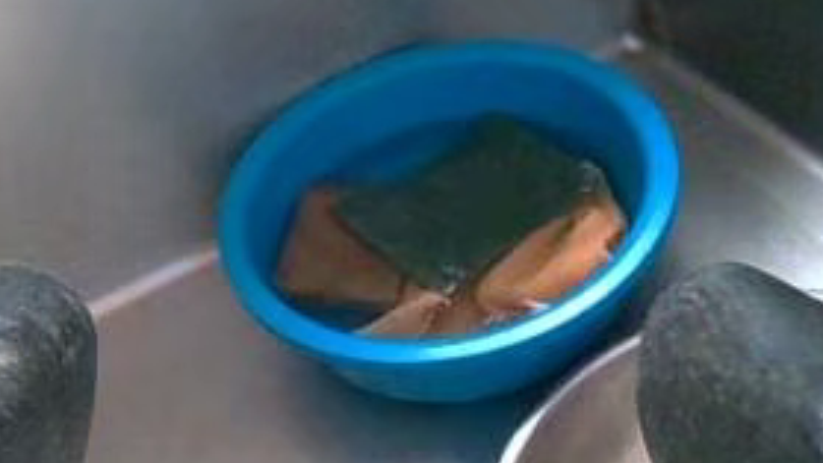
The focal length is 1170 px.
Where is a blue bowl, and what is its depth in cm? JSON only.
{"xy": [390, 113], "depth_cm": 45.4}
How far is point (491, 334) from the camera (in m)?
0.361
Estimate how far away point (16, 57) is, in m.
0.404
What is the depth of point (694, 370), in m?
0.093
